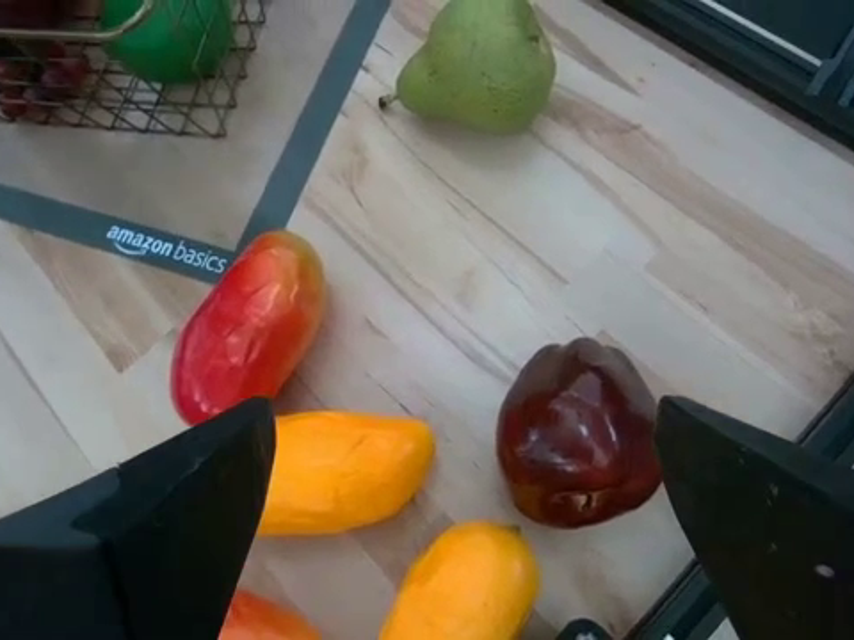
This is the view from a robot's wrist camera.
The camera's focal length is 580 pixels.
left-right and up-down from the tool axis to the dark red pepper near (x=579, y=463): right: 5.6 cm, down: 8.0 cm
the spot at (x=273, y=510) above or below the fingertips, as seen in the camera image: below
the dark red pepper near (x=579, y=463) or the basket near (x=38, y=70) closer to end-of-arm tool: the dark red pepper
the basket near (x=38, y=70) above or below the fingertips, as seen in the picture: above
